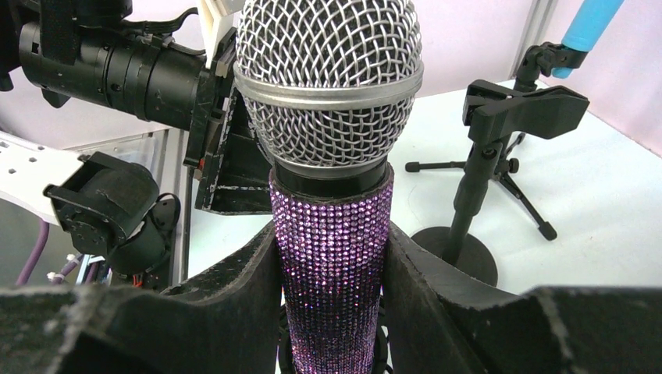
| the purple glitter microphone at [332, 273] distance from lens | 10.6 cm |
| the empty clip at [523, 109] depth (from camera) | 23.4 cm |
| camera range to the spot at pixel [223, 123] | 19.9 cm |
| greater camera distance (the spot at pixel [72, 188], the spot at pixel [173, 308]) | the spot at pixel [72, 188] |
